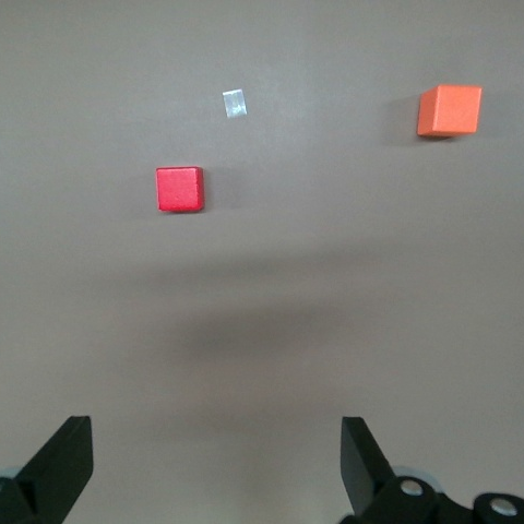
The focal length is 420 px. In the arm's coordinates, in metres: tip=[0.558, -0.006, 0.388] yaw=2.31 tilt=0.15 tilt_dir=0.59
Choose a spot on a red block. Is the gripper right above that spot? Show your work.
Red block: pixel (179, 188)
Going straight down, the gripper lands at: (242, 244)
Gap right in the image ≈ -0.071 m
Gap up in the image ≈ 0.075 m
Image right, in the arm's axes = (cos(yaw), sin(yaw)) = (cos(2.31), sin(2.31)) = (-0.674, 0.739)
Image up, in the arm's axes = (-sin(yaw), cos(yaw)) = (-0.739, -0.674)
Move = gap right × image right + gap up × image up = -0.071 × (-0.674, 0.739) + 0.075 × (-0.739, -0.674) = (-0.008, -0.103) m
Target = tip + move = (0.558, -0.006) + (-0.008, -0.103) = (0.550, -0.109) m
Length of the move = √((-0.008)² + (-0.103)²) = 0.103 m
Lined up (within 0.02 m)? 0.103 ≥ 0.02, so no
